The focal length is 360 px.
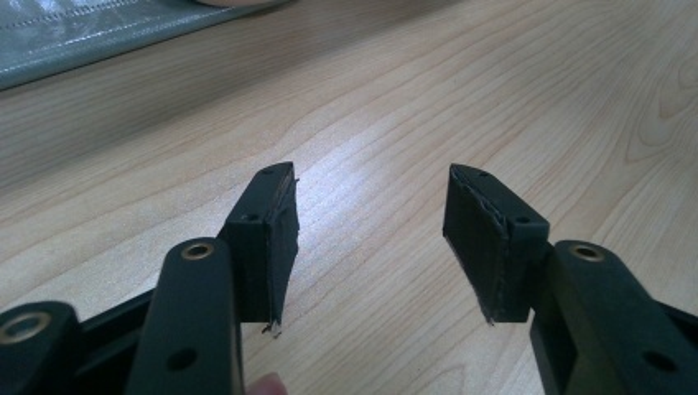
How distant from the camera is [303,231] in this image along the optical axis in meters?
0.149

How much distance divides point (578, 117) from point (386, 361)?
20.3 centimetres

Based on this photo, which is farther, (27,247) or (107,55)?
(107,55)

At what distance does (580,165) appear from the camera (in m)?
0.212

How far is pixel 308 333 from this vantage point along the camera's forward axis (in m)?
0.132

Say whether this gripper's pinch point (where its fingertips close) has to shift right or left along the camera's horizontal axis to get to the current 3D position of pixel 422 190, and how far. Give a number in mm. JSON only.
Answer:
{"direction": "right", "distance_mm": 31}

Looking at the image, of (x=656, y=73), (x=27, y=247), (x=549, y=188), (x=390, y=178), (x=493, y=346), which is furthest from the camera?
(x=656, y=73)

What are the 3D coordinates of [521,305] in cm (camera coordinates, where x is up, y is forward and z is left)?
(-2.4, 8.0, -3.9)

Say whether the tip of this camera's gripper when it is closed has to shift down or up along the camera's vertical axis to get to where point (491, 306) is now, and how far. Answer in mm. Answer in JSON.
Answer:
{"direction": "down", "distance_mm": 30}

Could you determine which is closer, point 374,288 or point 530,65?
point 374,288

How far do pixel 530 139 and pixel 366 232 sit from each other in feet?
0.410

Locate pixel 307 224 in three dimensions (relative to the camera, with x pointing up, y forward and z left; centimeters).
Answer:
(-1.1, 15.1, 1.8)

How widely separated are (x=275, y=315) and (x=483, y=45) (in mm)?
231

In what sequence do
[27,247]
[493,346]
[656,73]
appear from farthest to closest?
[656,73] → [493,346] → [27,247]

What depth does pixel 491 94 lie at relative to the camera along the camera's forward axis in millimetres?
220

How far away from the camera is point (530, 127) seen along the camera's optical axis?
0.708 ft

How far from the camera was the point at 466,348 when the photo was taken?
0.144 meters

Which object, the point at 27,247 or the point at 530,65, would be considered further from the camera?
the point at 530,65

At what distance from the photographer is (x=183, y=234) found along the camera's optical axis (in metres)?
0.136

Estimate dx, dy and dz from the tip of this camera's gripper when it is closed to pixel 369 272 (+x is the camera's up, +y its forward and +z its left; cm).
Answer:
(-3.6, 4.1, -0.4)

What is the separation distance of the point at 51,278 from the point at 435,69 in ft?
0.687

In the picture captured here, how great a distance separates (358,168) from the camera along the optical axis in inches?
6.70

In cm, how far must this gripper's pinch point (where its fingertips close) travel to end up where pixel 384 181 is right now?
6.4

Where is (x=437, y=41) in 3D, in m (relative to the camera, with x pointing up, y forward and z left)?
(0.100, 0.229, -0.057)

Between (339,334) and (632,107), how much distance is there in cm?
26.6

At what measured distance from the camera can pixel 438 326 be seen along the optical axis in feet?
0.477

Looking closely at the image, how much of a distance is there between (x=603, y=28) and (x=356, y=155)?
272 millimetres
